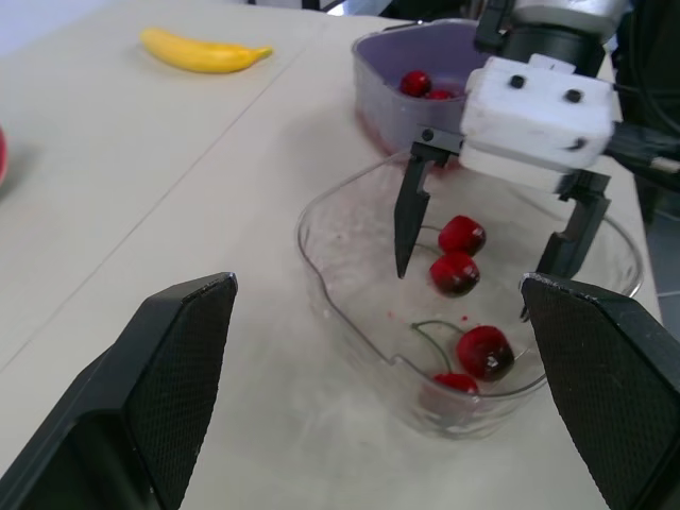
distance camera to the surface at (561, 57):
174 mm
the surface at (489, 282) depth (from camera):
297 mm
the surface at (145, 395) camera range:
59 mm
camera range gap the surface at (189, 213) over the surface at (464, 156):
183 mm
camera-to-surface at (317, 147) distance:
409 mm
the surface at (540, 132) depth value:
142 mm
